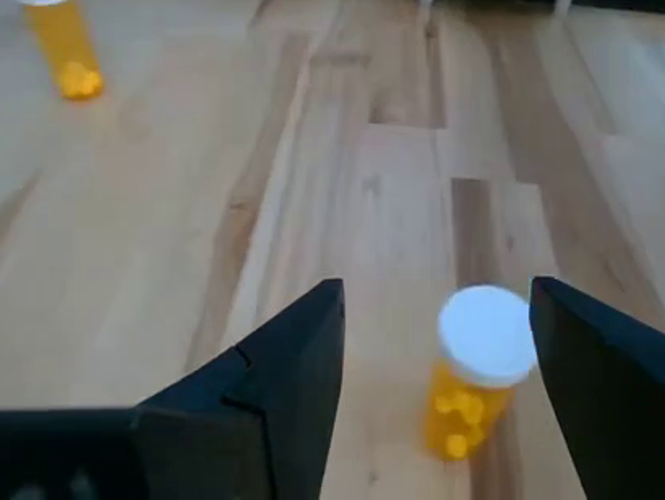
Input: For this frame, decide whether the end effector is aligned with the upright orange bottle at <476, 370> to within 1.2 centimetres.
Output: no
